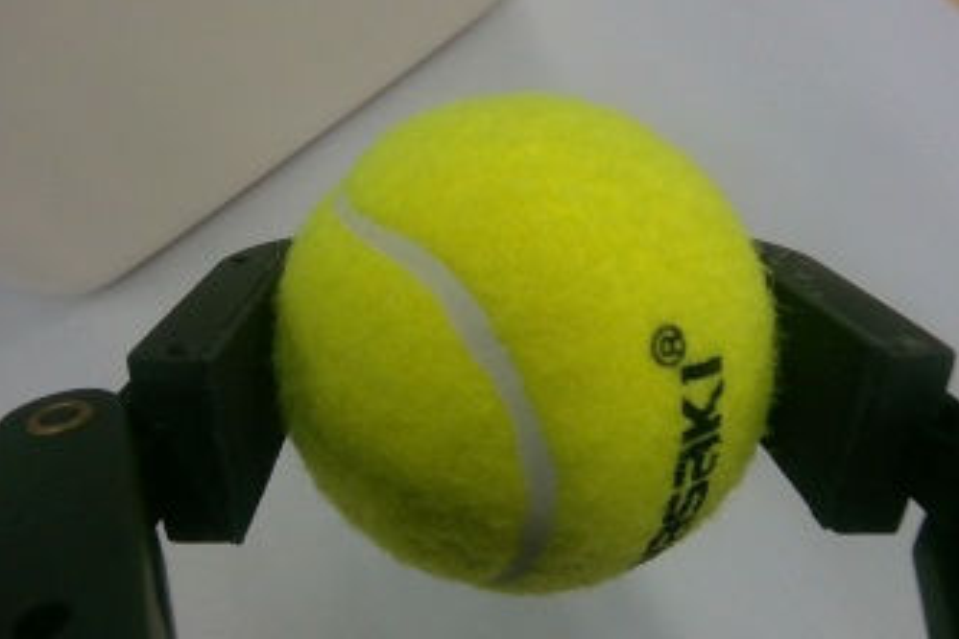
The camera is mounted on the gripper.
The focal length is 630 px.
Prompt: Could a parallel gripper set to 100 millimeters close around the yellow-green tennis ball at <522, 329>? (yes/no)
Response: Yes

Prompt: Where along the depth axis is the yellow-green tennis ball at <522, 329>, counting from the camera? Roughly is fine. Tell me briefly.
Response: The distance from the camera to the yellow-green tennis ball at <522, 329> is 3 inches.

